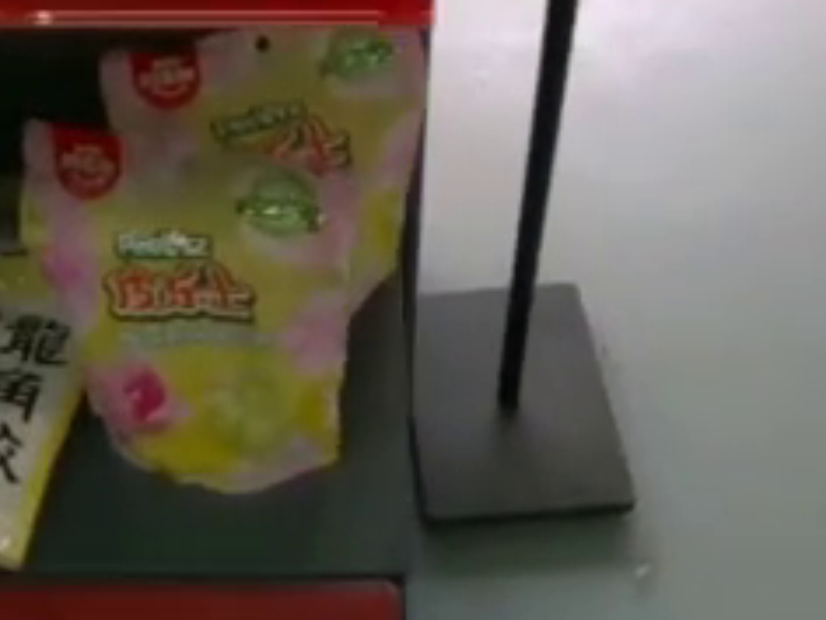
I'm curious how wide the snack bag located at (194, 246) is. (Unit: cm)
14.7 cm
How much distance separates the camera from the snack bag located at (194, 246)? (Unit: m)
0.561 m
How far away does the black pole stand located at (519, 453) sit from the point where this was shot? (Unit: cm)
120.7 cm
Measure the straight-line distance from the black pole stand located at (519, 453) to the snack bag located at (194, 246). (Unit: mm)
739 mm
